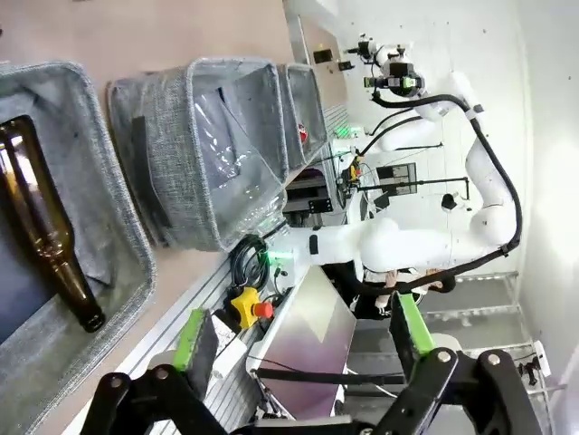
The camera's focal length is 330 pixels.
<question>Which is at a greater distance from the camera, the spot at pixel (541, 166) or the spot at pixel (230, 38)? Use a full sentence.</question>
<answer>Out of the spot at pixel (541, 166) and the spot at pixel (230, 38), the one further from the camera is the spot at pixel (541, 166).</answer>
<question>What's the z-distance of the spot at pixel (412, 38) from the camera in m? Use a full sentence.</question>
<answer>The spot at pixel (412, 38) sits 2.5m from the camera.</answer>
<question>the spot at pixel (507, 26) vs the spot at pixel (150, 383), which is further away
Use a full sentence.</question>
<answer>Of the pair the spot at pixel (507, 26) and the spot at pixel (150, 383), the one farther out is the spot at pixel (507, 26).</answer>
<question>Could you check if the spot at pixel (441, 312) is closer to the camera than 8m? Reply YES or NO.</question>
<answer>YES</answer>
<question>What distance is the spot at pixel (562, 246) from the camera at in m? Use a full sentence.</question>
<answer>The spot at pixel (562, 246) sits 2.2m from the camera.</answer>
